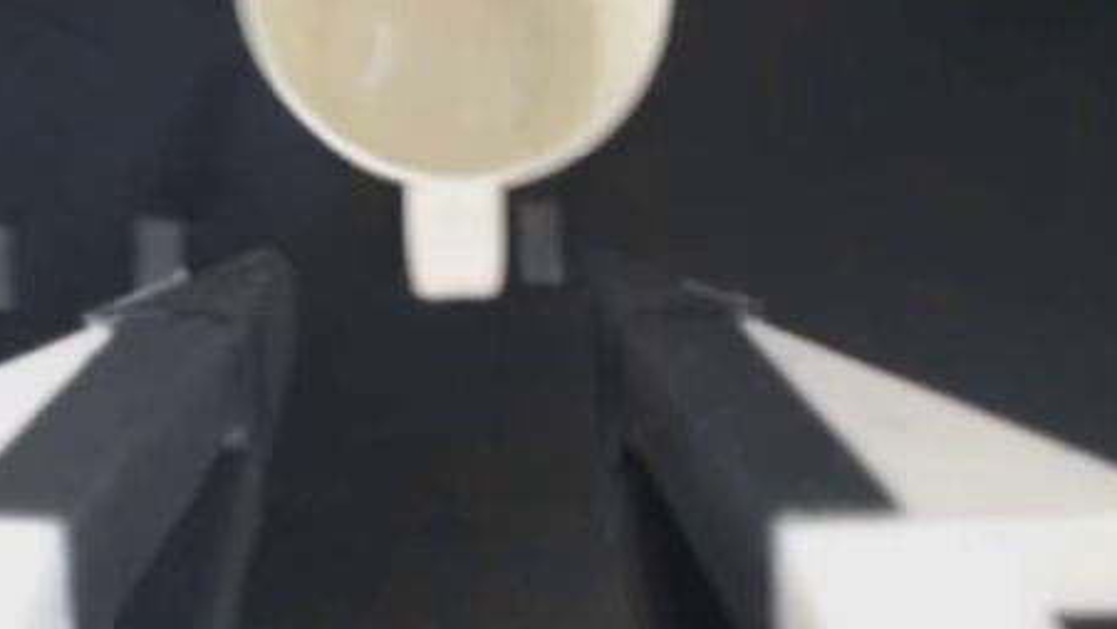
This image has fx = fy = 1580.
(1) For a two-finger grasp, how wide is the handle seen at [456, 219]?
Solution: About 2.0 cm.
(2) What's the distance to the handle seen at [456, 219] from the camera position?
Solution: About 29.9 cm.
